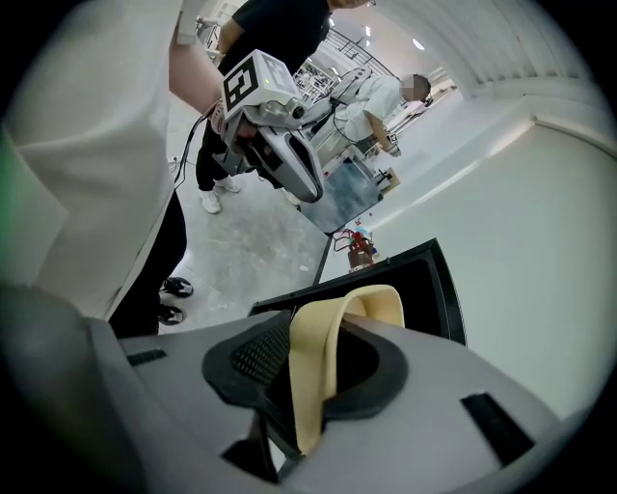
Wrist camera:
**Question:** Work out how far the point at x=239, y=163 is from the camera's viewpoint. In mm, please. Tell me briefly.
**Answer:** The camera is separated from the point at x=239, y=163 by 177 mm.

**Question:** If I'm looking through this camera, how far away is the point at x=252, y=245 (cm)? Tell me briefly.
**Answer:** The camera is separated from the point at x=252, y=245 by 112.4 cm.

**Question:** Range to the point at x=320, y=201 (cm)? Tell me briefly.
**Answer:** Along the camera's viewing axis, the point at x=320, y=201 is 149.1 cm out.

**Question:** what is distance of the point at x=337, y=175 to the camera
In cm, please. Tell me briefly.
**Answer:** The depth of the point at x=337, y=175 is 124.4 cm.

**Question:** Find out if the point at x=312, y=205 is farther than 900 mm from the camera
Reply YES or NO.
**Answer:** YES.

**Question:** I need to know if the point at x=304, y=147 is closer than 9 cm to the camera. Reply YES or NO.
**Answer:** NO.

